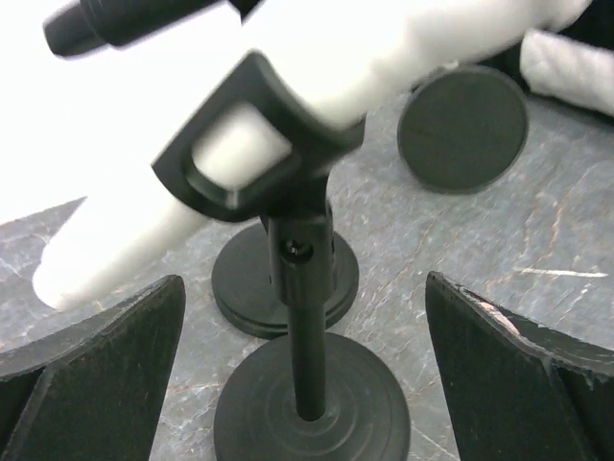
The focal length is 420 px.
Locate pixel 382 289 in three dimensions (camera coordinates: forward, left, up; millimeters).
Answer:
(315, -57, -45)

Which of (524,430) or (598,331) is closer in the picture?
(524,430)

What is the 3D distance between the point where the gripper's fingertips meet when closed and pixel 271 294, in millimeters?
149

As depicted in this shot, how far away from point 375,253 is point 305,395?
0.523 feet

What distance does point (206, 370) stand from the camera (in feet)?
0.889

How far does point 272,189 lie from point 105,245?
0.067 metres

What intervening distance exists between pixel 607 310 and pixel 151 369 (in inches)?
12.46

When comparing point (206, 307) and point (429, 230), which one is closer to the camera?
point (206, 307)

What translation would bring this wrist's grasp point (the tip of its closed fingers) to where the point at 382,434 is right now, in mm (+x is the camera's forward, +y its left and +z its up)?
(75, -42, -92)

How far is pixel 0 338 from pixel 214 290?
0.505ft

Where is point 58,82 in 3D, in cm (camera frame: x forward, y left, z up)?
(37.3, 22.5, 13.4)

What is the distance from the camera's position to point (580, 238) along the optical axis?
13.69 inches

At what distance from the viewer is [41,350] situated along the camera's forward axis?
0.272ft

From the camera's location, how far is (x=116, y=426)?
0.315 feet

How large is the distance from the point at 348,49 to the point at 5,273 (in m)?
0.369

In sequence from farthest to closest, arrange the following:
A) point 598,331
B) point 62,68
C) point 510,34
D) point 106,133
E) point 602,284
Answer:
1. point 106,133
2. point 62,68
3. point 602,284
4. point 598,331
5. point 510,34

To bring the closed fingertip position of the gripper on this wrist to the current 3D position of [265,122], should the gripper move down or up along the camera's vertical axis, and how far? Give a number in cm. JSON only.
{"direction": "up", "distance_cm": 4.3}

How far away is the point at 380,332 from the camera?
0.288m

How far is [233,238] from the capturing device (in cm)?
33.7

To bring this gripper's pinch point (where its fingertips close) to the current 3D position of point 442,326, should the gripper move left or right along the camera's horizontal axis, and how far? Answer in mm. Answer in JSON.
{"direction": "right", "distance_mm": 43}

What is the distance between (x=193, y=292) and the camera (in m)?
0.319

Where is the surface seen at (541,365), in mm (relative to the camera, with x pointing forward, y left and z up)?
(75, -43, -25)

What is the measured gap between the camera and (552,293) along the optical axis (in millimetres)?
307

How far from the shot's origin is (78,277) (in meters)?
0.156

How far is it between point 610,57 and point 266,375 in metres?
0.440

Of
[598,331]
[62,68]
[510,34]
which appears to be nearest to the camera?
[510,34]
